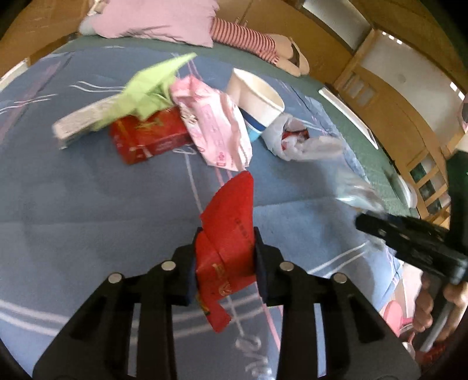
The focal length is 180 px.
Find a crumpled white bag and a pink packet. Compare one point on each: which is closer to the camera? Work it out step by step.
Crumpled white bag: pixel (295, 140), depth ≈ 23.4 cm
Pink packet: pixel (216, 128), depth ≈ 17.3 cm
Compare the depths: 17.3 < 23.4
Answer: pink packet
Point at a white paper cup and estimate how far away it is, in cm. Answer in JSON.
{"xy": [257, 102], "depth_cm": 17.8}
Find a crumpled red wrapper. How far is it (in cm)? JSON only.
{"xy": [230, 228], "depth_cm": 10.2}
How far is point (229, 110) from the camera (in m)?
0.171
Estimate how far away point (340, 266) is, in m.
0.184
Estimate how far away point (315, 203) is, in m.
0.230
